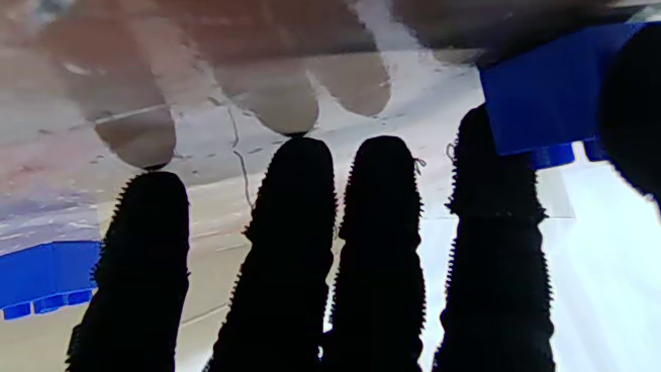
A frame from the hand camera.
distance camera to point (467, 170): 0.124 m
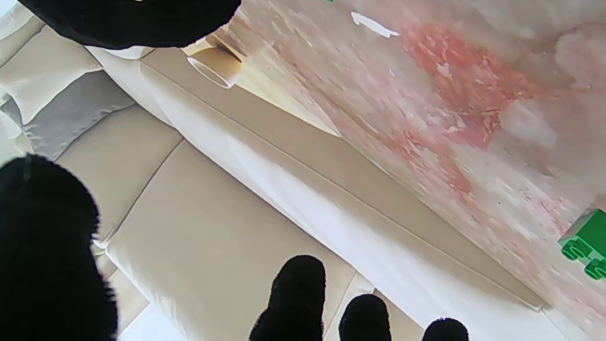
distance camera to point (549, 96): 0.174 m
